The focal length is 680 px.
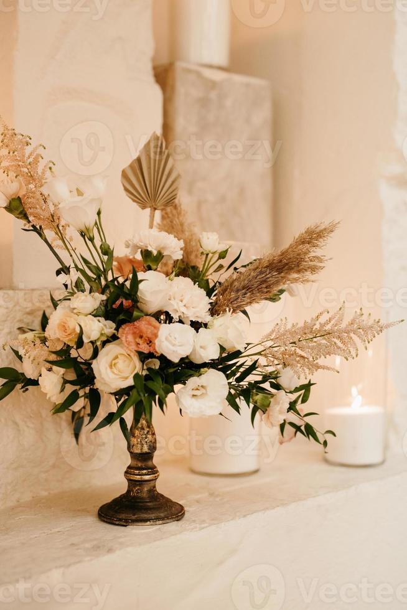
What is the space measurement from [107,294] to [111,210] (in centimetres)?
36

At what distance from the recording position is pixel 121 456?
1227 mm

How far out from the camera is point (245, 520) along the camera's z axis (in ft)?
3.39

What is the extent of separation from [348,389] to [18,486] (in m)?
0.68

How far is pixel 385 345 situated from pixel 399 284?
13 centimetres

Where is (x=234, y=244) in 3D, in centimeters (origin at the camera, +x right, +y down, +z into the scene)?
(6, -12, 135)

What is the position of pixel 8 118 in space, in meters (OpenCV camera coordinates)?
(-0.33, -0.31, 1.14)

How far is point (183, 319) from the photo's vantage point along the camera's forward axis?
0.91 metres

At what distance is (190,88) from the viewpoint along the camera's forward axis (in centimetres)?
143

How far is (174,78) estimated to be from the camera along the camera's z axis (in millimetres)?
1410

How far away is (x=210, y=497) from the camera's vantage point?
1141mm

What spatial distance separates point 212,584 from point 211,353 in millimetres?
346

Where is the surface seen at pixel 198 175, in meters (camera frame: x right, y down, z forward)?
(-0.01, -0.28, 1.45)

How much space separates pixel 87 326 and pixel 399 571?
791mm

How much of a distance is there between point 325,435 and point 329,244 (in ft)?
1.36

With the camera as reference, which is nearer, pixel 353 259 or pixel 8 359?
pixel 8 359

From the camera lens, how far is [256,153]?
60.4 inches

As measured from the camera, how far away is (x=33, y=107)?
45.3 inches

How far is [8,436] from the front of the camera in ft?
3.51

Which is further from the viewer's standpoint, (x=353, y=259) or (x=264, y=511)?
(x=353, y=259)

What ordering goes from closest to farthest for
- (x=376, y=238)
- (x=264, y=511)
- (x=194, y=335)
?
(x=194, y=335), (x=264, y=511), (x=376, y=238)

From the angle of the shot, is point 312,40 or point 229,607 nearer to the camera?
point 229,607

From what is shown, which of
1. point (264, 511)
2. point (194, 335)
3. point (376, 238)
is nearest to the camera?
point (194, 335)
